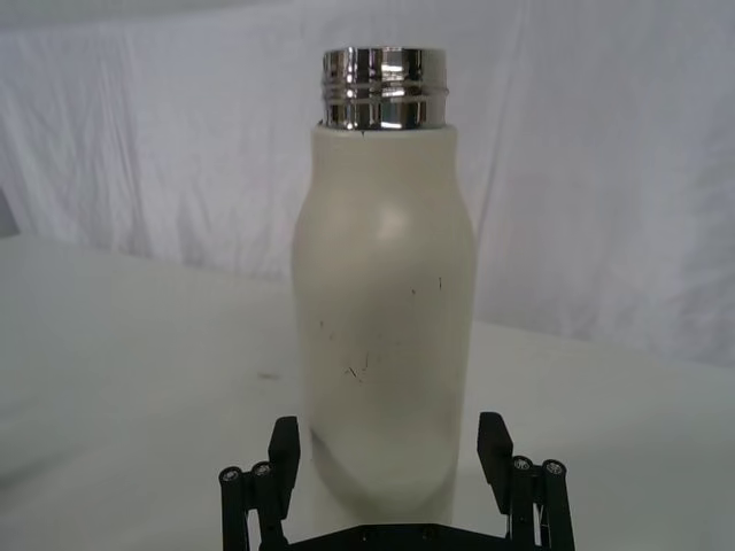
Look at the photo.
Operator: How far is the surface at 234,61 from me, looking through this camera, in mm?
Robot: 533 mm.
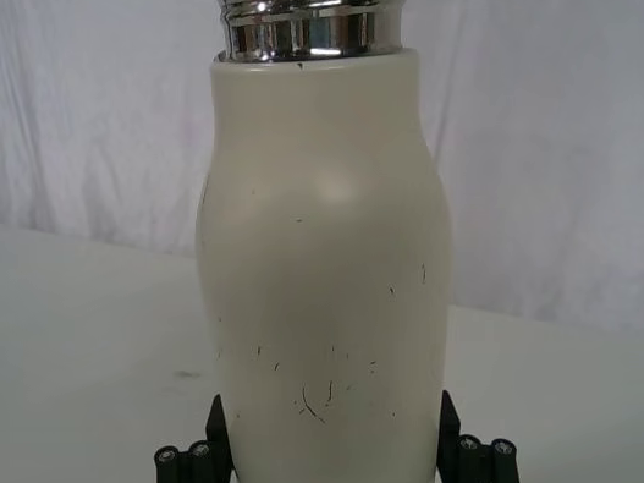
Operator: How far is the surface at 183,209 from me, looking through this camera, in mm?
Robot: 567 mm.
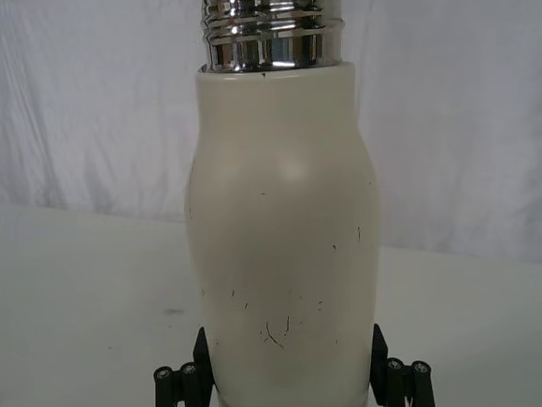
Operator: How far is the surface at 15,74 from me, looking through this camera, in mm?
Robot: 588 mm.
